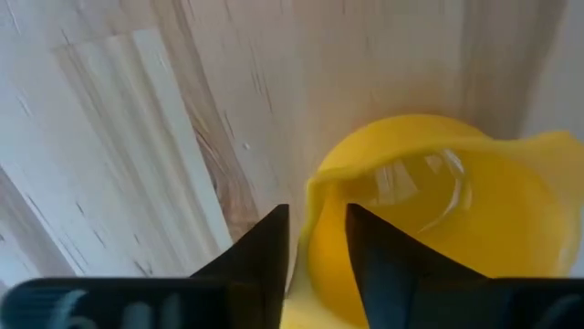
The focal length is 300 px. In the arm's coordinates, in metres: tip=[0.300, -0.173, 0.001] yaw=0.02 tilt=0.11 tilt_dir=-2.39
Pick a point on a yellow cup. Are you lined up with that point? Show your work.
Yellow cup: pixel (438, 219)
Where the gripper would land: (321, 218)
Error right in the image ≈ 0.046 m
Error up in the image ≈ -0.004 m
Image right, in the arm's axes = (cos(yaw), sin(yaw)) = (cos(0.02), sin(0.02)) = (1.000, 0.020)
Image up, in the arm's axes = (-sin(yaw), cos(yaw)) = (-0.020, 1.000)
Move = error right · image right + error up · image up = 0.046 · (1.000, 0.020) + (-0.004) · (-0.020, 1.000) = (0.046, -0.003) m
New position = tip + move = (0.300, -0.173) + (0.046, -0.003) = (0.346, -0.176) m
Length of the move = √(0.046² + (-0.003)²) = 0.046 m
Lined up (within 0.02 m)? 0.046 ≥ 0.02, so no
